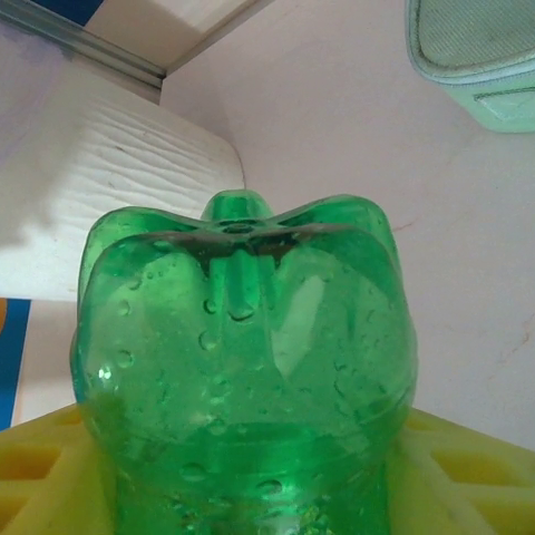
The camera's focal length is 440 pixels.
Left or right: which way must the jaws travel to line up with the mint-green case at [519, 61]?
Right

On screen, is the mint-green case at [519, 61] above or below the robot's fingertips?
Above

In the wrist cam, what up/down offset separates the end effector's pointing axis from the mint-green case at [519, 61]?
Up: 67 millimetres

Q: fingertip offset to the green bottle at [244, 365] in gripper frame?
Left: 1 millimetre; up: 30 millimetres; back: 17 millimetres

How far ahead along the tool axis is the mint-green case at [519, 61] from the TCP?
141 millimetres

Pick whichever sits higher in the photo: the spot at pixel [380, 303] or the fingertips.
The spot at pixel [380, 303]

